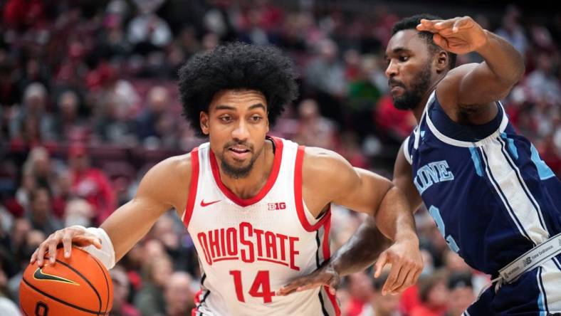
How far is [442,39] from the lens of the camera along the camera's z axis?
288 inches

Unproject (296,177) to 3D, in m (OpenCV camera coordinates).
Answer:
(0.10, 0.12, 9.03)

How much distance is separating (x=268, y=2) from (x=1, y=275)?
72.1 feet

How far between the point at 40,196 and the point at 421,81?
964cm

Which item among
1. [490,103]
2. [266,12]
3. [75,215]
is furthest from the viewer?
[266,12]

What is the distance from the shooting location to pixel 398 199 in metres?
8.92

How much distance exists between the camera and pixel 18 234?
54.8 ft

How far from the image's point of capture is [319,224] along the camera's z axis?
9.21m

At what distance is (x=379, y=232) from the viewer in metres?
9.73

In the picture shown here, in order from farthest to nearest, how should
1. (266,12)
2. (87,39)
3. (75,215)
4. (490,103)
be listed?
1. (266,12)
2. (87,39)
3. (75,215)
4. (490,103)

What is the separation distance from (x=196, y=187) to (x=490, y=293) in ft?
6.58

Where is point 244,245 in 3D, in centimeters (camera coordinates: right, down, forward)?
(-22, 53, 898)

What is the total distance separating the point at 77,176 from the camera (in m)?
20.1

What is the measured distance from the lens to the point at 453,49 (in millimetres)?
7296

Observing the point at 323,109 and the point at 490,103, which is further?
the point at 323,109

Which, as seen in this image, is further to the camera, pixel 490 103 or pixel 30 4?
pixel 30 4

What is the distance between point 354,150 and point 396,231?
54.3 ft

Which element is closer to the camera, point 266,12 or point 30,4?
point 30,4

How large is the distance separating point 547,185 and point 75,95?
17.0 metres

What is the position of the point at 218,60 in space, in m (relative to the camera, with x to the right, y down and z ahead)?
(-0.39, -0.61, 9.08)

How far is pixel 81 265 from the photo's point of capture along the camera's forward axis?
324 inches

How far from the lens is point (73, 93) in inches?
946

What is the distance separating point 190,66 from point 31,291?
6.53 ft
